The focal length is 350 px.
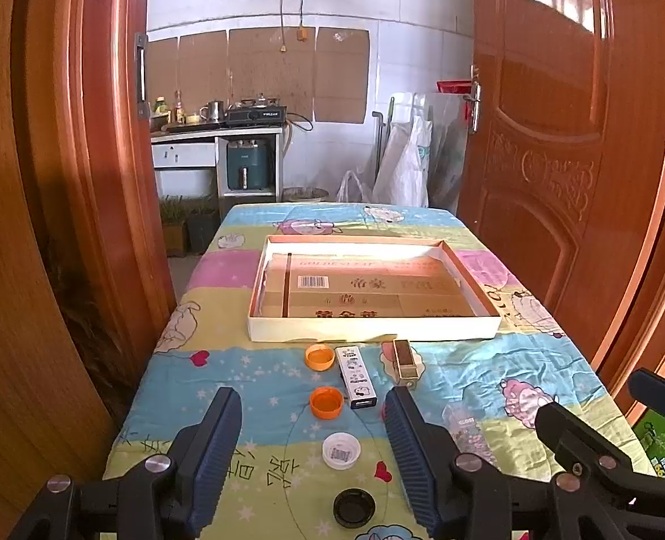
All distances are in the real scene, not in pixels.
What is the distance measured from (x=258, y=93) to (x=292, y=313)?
2.04 metres

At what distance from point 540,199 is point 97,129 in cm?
94.4

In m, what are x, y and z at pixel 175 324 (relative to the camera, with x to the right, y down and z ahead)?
(-0.188, 0.063, 0.388)

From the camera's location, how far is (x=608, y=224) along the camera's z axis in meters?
0.56

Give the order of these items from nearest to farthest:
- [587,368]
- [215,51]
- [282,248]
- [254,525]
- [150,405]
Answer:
[254,525] → [150,405] → [587,368] → [282,248] → [215,51]

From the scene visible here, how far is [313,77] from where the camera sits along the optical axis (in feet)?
6.60

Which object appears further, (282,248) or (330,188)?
(330,188)

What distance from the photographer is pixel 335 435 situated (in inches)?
10.60

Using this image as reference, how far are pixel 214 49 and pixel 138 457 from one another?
7.729ft

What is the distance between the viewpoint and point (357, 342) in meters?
0.39

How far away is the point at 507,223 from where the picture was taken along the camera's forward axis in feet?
3.19

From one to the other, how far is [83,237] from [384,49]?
2.29 m

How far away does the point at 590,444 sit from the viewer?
9.1cm

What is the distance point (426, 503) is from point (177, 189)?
7.535 ft

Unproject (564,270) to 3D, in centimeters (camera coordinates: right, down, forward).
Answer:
(56.3, -1.2, 71.8)

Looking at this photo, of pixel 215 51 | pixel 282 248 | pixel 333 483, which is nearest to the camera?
pixel 333 483

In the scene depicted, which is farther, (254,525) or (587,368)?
(587,368)

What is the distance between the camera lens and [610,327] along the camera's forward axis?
55.9cm

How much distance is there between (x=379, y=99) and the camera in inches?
83.31

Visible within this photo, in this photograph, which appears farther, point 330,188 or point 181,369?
point 330,188

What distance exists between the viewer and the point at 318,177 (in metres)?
2.29

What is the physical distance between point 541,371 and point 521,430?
0.10 meters

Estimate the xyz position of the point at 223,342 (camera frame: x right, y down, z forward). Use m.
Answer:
(-0.122, 0.080, 0.373)
